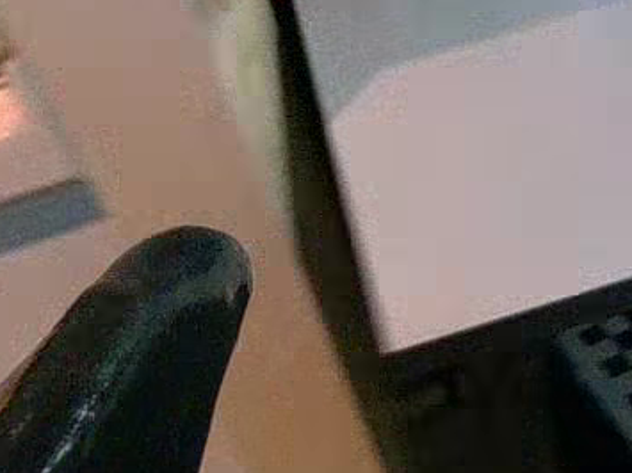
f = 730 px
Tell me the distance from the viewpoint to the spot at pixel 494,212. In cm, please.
34.6 cm
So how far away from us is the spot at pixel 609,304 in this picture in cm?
28.3 cm
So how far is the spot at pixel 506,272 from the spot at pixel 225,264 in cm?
23.1 cm
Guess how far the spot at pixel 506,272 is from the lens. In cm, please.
30.7 cm
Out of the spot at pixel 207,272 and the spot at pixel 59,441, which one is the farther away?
the spot at pixel 207,272
